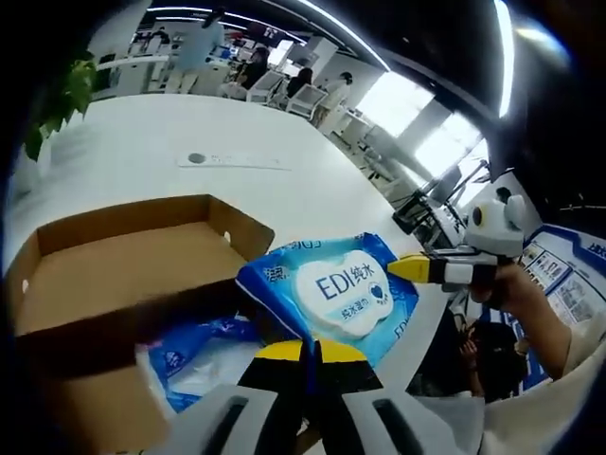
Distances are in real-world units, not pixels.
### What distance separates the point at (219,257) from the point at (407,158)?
433.1 cm

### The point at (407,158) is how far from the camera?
350.6 cm

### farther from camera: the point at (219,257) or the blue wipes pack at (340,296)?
the point at (219,257)

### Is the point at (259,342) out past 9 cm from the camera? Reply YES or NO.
YES

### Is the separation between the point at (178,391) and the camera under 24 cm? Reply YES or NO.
YES

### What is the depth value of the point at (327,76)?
367.8 cm

